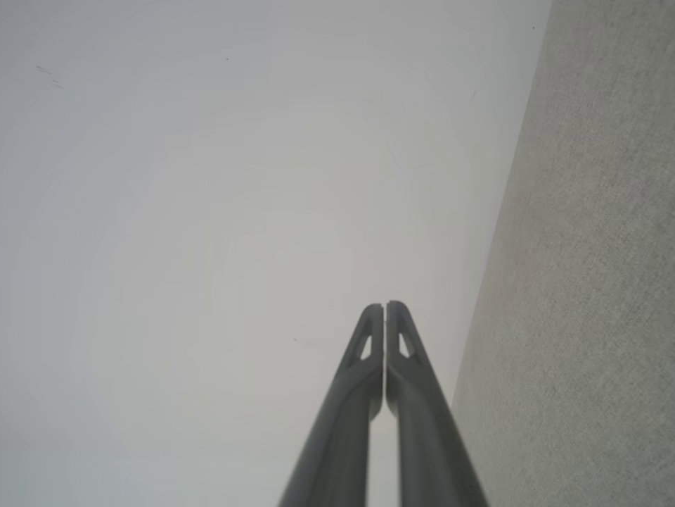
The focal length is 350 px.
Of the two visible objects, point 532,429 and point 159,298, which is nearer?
point 532,429

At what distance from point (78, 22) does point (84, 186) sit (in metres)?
0.213

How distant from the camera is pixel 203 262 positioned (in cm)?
58.2

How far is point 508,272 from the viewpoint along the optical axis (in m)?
0.343

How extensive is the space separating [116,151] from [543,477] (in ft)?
2.042

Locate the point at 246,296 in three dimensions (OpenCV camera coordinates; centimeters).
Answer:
(-15.1, 7.2, 60.8)

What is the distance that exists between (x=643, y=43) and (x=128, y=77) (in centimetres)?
54.7

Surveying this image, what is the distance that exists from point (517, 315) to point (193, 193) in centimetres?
46.7

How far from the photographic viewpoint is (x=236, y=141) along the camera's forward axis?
50.7 cm

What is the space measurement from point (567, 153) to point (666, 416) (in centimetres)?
17.3

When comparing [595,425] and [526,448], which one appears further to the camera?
[526,448]

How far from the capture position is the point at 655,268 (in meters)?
0.146

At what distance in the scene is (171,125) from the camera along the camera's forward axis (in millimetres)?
498

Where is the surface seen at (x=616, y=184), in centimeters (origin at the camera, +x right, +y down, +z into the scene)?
(15.6, -3.9, 17.4)

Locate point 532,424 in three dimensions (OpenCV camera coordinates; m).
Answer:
(0.161, 0.141, 0.267)

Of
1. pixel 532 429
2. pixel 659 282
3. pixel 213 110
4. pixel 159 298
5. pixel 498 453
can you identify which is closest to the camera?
pixel 659 282

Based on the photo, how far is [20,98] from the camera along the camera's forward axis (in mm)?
493

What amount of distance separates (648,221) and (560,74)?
0.159 meters

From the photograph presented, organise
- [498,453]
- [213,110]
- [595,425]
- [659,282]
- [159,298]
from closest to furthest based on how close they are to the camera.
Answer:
[659,282], [595,425], [498,453], [213,110], [159,298]

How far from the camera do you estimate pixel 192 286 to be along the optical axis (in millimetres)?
601

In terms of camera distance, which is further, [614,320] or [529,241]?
[529,241]

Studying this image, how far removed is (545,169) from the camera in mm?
264

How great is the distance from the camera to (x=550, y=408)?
9.40 inches
